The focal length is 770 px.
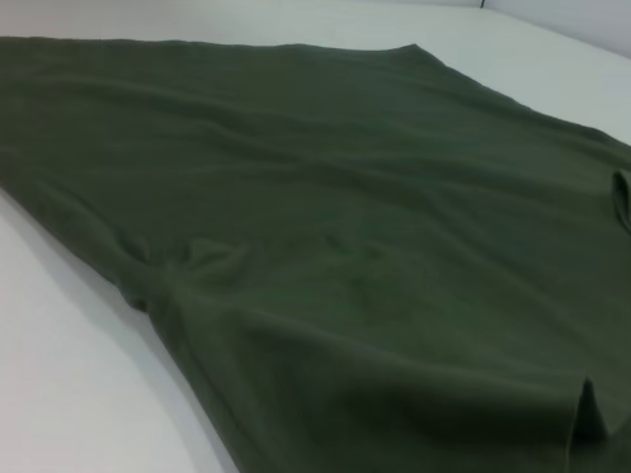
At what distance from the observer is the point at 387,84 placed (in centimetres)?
74.1

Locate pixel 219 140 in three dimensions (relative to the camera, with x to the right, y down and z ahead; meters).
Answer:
(-0.065, -0.065, 0.525)

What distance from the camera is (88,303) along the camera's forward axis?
0.323 meters

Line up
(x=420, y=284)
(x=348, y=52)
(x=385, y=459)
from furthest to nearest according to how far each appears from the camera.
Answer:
(x=348, y=52) → (x=420, y=284) → (x=385, y=459)

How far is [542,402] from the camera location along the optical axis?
0.263 metres

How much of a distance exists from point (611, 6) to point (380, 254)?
0.892 metres

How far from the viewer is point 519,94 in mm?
803

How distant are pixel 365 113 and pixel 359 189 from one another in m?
0.174

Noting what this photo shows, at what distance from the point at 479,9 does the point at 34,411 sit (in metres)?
1.185

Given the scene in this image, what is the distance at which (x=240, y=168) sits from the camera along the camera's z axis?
0.486 metres

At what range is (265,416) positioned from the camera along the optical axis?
0.866ft

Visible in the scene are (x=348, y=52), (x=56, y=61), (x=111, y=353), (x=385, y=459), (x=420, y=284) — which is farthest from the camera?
(x=348, y=52)

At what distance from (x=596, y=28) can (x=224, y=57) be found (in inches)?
26.44

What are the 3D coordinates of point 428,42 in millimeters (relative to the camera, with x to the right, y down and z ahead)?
(141, -243, 979)

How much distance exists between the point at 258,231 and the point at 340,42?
0.537 meters

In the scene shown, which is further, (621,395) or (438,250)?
(438,250)

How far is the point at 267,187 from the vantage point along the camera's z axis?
0.466 meters

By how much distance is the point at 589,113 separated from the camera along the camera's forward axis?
777 millimetres

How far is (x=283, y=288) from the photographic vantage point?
0.353 meters

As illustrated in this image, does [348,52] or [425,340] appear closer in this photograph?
[425,340]

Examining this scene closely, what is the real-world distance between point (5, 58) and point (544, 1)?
889mm

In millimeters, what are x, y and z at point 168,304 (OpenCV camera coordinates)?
(-61, 28, 317)

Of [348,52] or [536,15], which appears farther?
[536,15]
